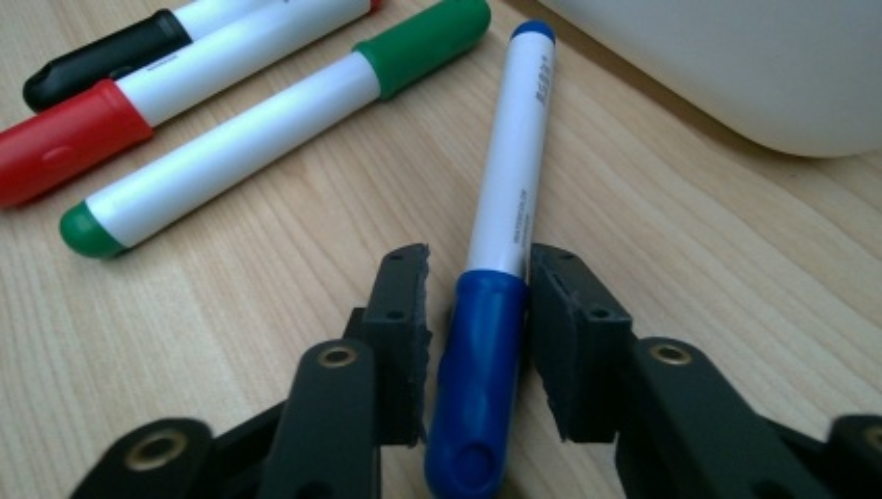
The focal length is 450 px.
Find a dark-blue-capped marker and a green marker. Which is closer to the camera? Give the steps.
Dark-blue-capped marker: at (481, 354), depth ≈ 8.1 cm
Green marker: at (127, 213), depth ≈ 11.1 cm
Compare the depths: 8.1 < 11.1
Closer: dark-blue-capped marker
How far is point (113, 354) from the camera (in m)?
0.107
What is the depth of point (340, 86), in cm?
12.8
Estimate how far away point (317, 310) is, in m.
0.113
